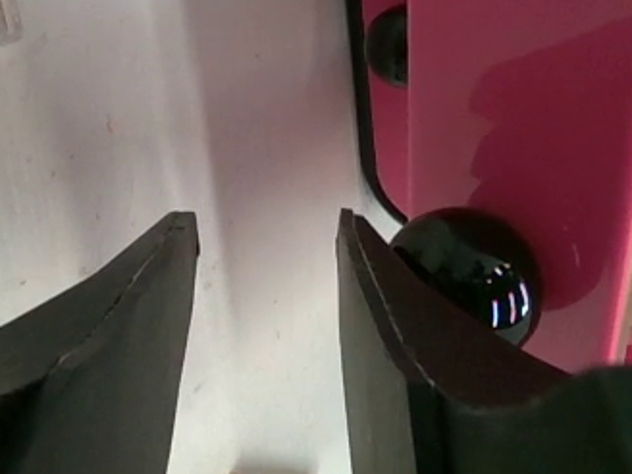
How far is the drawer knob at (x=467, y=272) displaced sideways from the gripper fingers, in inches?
The sideways correction needed to align the end effector with the drawer knob at (x=467, y=272) is 1.4 inches to the right.
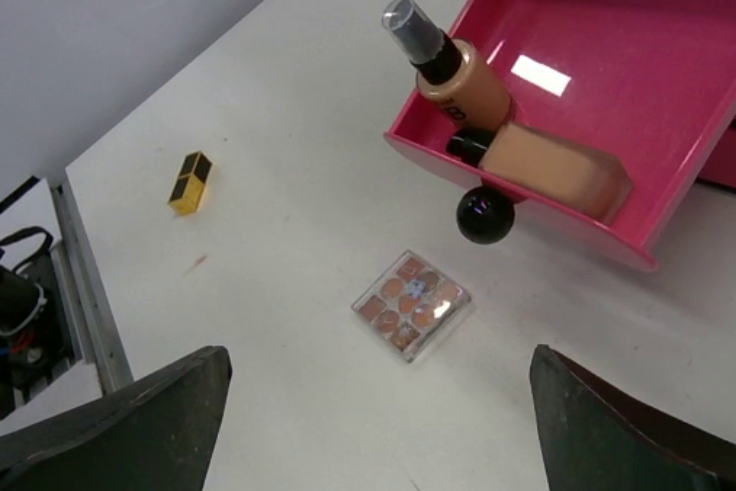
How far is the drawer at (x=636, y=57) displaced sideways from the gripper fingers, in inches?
The sideways correction needed to align the end effector with the drawer at (x=636, y=57) is 5.0 inches to the right.
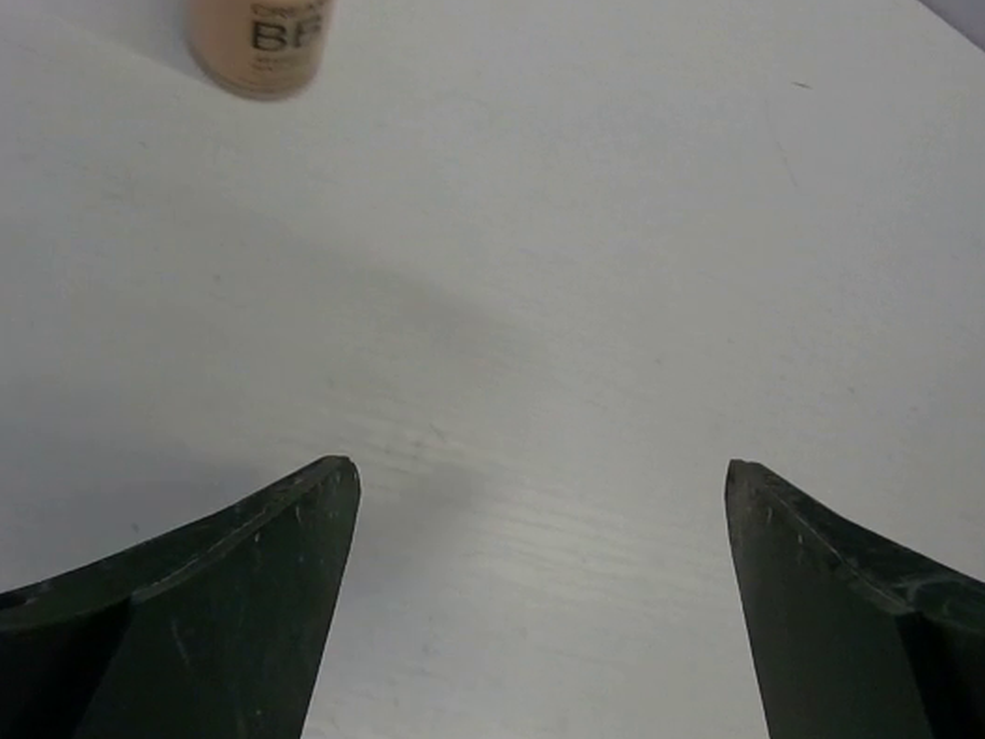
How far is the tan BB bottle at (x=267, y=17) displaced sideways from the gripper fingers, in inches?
The sideways correction needed to align the end effector with the tan BB bottle at (x=267, y=17) is 2.6 inches to the left.
